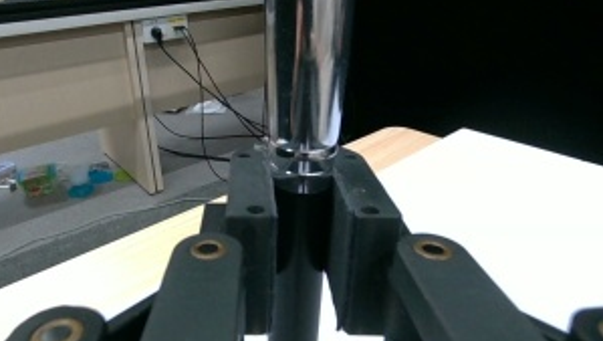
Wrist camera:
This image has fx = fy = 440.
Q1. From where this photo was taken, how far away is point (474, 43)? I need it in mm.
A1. 941mm

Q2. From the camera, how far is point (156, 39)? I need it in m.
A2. 1.440m

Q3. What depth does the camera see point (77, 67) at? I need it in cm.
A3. 132.7cm

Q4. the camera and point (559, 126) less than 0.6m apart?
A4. nope

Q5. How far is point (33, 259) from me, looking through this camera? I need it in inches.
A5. 54.4in

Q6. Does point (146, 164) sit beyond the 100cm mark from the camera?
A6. yep

